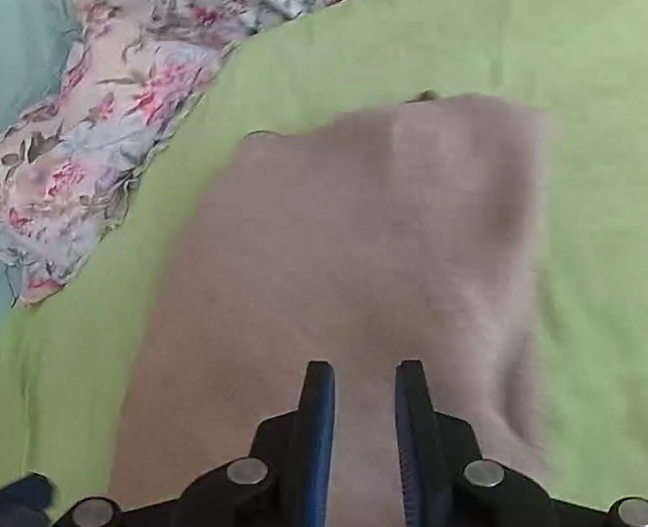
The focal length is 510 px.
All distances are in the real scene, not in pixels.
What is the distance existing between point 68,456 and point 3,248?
1.240ft

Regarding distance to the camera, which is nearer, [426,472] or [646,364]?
[426,472]

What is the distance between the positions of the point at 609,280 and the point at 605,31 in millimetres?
197

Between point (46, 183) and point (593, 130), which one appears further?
point (46, 183)

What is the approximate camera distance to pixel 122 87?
598mm

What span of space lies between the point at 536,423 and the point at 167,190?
475mm

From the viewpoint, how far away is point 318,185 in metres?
0.286

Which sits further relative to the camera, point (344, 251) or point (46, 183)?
point (46, 183)

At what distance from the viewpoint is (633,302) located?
7.66 inches

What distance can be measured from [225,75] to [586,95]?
1.434 feet

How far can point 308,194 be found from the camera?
0.283 metres

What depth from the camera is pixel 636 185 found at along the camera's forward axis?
0.226 meters

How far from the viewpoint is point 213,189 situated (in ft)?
1.118

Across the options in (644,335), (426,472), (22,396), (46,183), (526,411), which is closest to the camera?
(426,472)

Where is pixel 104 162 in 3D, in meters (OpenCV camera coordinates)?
(-0.281, -0.126, 0.592)

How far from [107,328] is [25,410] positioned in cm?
14.0

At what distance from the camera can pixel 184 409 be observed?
238mm

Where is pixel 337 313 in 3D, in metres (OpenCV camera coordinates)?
(0.006, 0.022, 0.216)

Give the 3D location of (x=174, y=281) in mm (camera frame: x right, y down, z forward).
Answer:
(-88, 11, 287)

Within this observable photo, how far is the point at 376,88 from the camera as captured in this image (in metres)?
0.401

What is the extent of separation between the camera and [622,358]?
0.185 meters

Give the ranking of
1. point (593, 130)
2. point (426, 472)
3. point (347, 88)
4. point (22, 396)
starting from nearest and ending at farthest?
point (426, 472) < point (593, 130) < point (347, 88) < point (22, 396)

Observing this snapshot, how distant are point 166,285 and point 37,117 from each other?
1.592 ft
